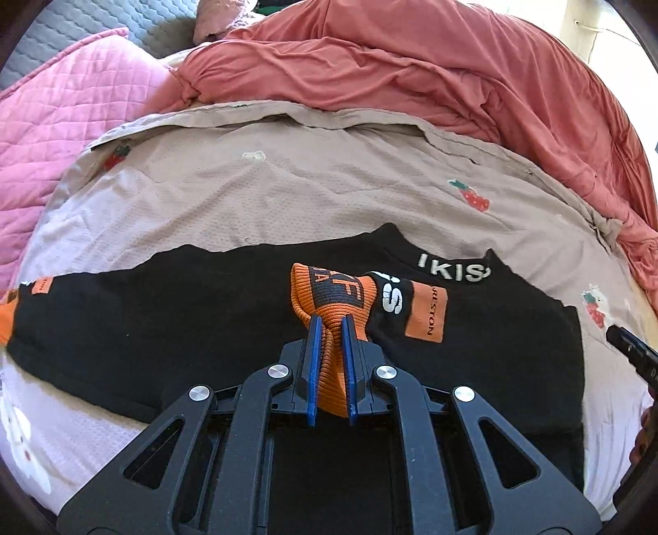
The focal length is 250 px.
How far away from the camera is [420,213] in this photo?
27.8 cm

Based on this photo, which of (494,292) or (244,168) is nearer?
(494,292)

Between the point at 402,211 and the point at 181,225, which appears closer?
the point at 181,225

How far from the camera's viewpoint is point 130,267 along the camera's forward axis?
0.658ft

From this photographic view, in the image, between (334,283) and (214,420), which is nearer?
(214,420)

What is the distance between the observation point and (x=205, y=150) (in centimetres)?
31.3

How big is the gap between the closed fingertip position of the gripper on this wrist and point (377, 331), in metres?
0.036

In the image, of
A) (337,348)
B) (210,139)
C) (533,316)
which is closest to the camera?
(337,348)

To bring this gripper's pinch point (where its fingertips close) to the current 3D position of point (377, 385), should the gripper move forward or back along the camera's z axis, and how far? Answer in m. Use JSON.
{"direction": "back", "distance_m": 0.058}

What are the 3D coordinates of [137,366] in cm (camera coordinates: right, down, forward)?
(-14.4, 7.8, 13.8)

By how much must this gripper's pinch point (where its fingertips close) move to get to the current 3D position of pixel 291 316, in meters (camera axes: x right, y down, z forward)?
(-0.027, 0.005, 0.053)

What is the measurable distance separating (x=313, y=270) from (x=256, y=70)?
1.447ft

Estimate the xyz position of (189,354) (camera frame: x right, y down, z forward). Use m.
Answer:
(-0.099, 0.065, 0.153)

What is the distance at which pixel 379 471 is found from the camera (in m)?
0.121

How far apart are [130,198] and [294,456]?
332mm

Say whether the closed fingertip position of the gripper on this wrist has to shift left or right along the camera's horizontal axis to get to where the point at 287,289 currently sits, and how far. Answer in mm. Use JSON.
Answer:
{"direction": "left", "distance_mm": 32}

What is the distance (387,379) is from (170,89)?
674mm

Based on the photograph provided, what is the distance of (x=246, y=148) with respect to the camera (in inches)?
12.55

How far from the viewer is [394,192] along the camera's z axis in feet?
0.961

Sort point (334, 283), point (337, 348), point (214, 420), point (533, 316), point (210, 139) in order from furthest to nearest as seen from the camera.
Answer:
1. point (210, 139)
2. point (533, 316)
3. point (334, 283)
4. point (337, 348)
5. point (214, 420)

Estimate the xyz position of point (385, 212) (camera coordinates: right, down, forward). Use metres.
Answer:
(0.060, -0.054, 0.262)

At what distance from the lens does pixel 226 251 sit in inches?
8.67

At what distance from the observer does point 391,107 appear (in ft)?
1.305

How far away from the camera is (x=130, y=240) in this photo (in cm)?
21.5

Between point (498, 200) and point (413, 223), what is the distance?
193 millimetres

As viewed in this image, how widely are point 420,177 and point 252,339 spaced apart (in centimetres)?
28.9

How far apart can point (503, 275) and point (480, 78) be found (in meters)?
0.428
